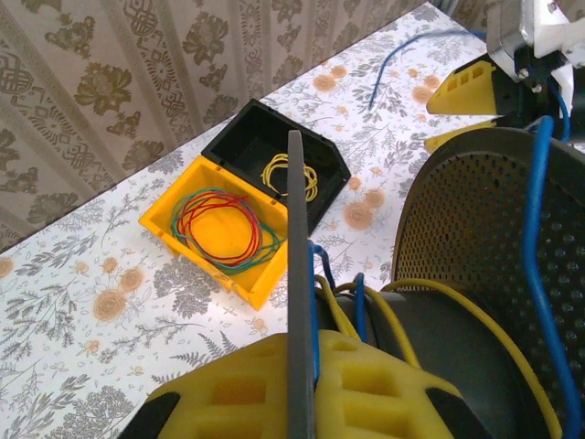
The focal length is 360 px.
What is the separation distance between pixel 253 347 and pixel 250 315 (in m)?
0.41

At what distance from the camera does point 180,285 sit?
1.584ft

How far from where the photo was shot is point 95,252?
0.49 m

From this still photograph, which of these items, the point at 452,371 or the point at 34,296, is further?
the point at 34,296

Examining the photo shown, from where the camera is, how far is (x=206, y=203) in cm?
50.0

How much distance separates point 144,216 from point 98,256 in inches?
4.71

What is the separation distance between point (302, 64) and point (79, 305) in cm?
51.8

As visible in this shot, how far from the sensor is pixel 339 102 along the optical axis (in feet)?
2.07

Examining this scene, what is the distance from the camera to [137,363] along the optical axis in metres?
0.44

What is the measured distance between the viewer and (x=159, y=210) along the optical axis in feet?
1.46

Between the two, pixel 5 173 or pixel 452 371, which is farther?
pixel 5 173

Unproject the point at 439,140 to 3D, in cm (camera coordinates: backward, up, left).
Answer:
(-30.6, 6.9, -12.4)

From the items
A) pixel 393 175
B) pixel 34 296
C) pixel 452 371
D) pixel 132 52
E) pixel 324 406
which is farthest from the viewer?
pixel 393 175

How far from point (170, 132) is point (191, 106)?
0.167 ft

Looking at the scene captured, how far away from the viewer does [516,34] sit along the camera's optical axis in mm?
211

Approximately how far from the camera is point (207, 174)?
0.48 metres

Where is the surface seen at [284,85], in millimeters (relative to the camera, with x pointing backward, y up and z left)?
(-641, 242, 20)
